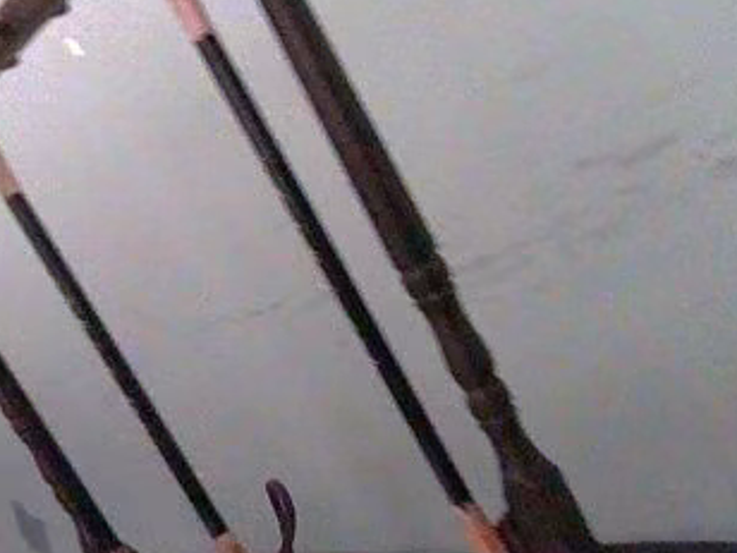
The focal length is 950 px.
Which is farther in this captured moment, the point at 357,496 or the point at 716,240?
the point at 357,496

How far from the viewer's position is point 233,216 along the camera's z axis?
1.725 ft

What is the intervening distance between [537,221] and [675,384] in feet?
0.302

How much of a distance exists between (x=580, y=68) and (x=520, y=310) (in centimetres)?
11.7

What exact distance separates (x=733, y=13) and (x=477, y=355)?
162 millimetres

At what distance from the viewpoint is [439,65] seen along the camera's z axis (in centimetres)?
41.6

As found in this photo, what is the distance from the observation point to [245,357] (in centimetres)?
58.0

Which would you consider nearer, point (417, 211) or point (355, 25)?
point (417, 211)

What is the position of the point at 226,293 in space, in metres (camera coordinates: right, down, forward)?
(-0.085, 0.010, 0.561)

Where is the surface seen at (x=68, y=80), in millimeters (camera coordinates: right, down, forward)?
(-176, -116, 545)

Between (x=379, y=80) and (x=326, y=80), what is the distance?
18.4cm

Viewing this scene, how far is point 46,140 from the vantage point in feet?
1.913

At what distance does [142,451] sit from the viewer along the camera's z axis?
70.8 centimetres

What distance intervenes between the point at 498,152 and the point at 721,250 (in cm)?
9.6

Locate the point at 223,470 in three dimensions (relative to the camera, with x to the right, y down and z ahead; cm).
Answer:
(-10.2, 13.7, 65.2)

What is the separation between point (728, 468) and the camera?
432mm

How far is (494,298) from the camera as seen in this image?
1.503 ft

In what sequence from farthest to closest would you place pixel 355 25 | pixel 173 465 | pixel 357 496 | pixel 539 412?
pixel 357 496 → pixel 539 412 → pixel 355 25 → pixel 173 465

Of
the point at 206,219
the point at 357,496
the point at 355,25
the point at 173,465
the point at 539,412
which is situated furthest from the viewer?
the point at 357,496

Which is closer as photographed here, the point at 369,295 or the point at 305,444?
the point at 369,295

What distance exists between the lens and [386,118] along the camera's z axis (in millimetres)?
443

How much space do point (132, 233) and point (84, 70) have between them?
0.338 feet

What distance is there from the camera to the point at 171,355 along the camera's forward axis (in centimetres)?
62.0
